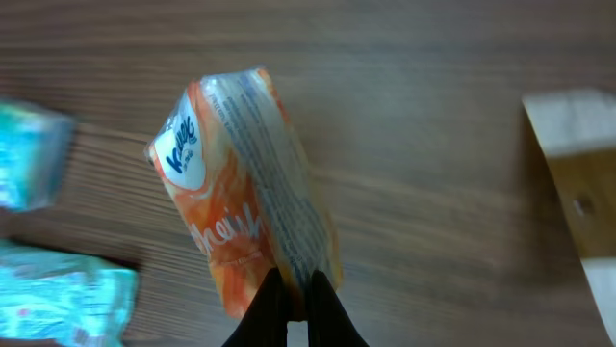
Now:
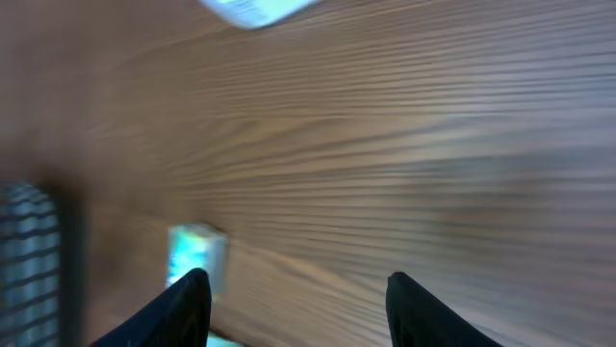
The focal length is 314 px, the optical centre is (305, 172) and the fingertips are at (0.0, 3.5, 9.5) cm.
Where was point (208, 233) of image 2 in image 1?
[41, 110]
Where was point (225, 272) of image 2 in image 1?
[70, 161]
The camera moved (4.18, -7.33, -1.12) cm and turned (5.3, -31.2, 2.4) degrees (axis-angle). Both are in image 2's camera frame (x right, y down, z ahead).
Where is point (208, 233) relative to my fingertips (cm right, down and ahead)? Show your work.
Match in image 1: (41, 110)
Lens distortion: small
With the camera's turn undone = (41, 110) rotated by (-5.3, 31.2, -2.4) degrees = (256, 156)
Disparity in y = 156 − 233 = -77 px
Pixels from centre = 156 − 172 = -16 px
Depth = (focal length × move down − pixels from centre × move ahead) / disparity = (314 × (-7.33) − (-16) × (-1.12)) / (-77) = (-2301.62 − 17.92) / (-77) = -2319.54 / (-77) = 30.1 cm
Right of the camera = (x − centre x) × depth / focal length = (208 − 305) × 30.1 / 314 = -9.3 cm
Down from the camera = (y − centre y) × depth / focal length = (233 − 172) × 30.1 / 314 = 5.8 cm
From the fingertips = (right, down, depth) − fingertips = (-9.3, 5.8, 30.1) − (0.0, 3.5, 9.5) = (-9.3, 2.3, 20.6) cm
Is that point where the fingertips would close? no
